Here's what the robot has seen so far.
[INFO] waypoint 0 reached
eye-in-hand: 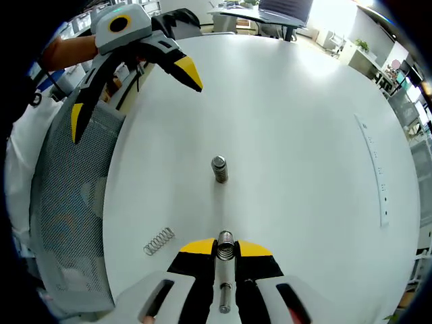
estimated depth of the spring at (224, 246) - 10.2cm
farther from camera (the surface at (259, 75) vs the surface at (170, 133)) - The surface at (259, 75)
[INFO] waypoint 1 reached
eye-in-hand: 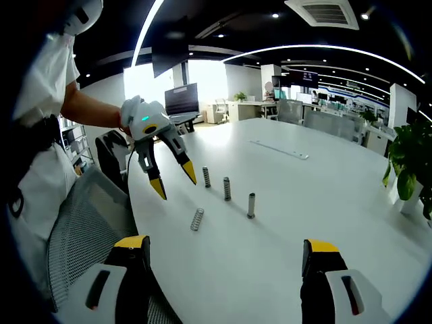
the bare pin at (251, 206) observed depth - 26.6cm
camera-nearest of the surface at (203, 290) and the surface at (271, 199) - The surface at (203, 290)
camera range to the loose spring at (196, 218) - 28.3cm
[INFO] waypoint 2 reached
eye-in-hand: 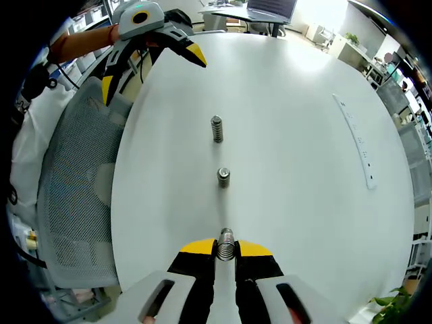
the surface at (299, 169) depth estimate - 22.8cm
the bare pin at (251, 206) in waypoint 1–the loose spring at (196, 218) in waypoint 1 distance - 11.5cm
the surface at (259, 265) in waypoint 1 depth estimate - 18.8cm
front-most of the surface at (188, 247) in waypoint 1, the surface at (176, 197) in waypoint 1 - The surface at (188, 247) in waypoint 1
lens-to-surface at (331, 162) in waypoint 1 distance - 45.5cm
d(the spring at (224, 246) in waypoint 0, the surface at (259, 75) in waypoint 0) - 34.0cm
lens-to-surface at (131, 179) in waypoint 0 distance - 19.9cm
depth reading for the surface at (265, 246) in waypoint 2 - 19.3cm
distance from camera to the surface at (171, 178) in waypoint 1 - 43.8cm
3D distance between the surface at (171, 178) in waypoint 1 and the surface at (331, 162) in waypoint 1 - 60.0cm
